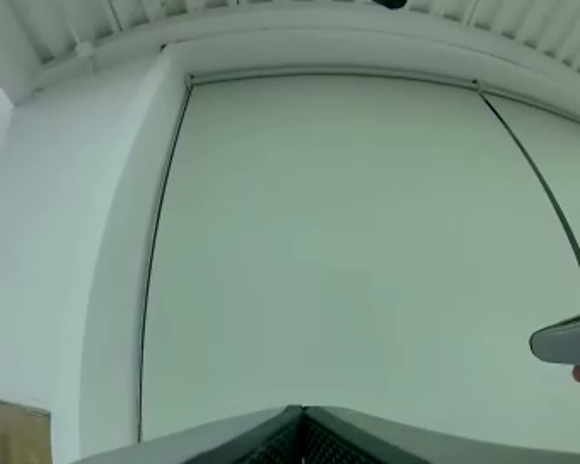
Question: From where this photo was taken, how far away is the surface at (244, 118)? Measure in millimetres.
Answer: 1134 millimetres

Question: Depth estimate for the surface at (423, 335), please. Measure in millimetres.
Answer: 628 millimetres

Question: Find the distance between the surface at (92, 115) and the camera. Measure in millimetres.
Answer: 938 millimetres

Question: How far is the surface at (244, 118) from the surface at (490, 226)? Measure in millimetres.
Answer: 1093 millimetres

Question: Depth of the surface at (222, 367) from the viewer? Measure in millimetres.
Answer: 601 millimetres

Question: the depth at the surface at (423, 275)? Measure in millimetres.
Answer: 724 millimetres

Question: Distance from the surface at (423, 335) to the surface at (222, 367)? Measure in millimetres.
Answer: 566 millimetres

